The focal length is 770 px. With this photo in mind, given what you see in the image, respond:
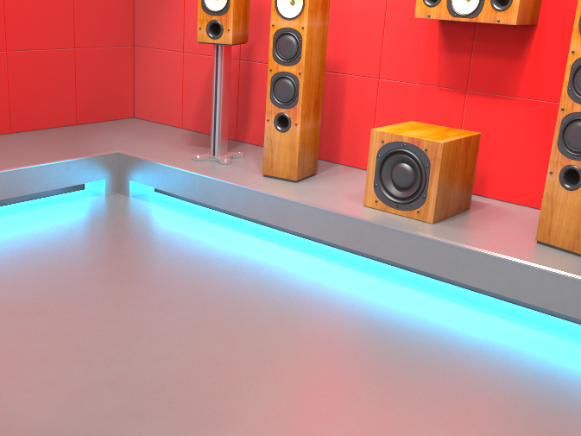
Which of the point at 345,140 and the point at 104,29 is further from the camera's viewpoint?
the point at 104,29

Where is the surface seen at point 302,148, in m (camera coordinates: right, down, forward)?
(0.06, -0.35, 3.91)

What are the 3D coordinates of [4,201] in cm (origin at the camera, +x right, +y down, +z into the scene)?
(-156, -9, 408)

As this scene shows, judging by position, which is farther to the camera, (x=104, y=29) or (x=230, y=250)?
(x=104, y=29)

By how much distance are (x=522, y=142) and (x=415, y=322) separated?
121 centimetres

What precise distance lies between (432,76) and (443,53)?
120 mm

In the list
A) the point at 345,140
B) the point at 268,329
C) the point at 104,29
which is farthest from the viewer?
the point at 104,29

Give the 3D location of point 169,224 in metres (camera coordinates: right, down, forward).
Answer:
(-0.63, 0.03, 3.95)

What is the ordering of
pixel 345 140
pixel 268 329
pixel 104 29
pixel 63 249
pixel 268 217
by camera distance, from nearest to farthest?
pixel 268 329
pixel 63 249
pixel 268 217
pixel 345 140
pixel 104 29

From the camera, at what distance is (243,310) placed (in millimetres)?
2977

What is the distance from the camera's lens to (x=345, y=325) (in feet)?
9.57

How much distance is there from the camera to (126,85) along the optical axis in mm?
5322

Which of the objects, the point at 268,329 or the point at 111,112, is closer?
the point at 268,329

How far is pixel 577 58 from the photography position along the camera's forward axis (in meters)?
2.98

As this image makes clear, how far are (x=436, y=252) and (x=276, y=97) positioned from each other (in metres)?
1.21

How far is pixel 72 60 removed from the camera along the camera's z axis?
493 centimetres

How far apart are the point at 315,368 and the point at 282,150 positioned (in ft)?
5.24

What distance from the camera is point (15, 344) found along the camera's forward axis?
8.41 ft

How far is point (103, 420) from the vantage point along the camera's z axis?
2162 mm

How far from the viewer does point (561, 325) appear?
305cm

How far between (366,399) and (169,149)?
8.21 ft

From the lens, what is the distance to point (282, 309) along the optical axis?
3.01 meters

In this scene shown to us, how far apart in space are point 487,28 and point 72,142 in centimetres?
242
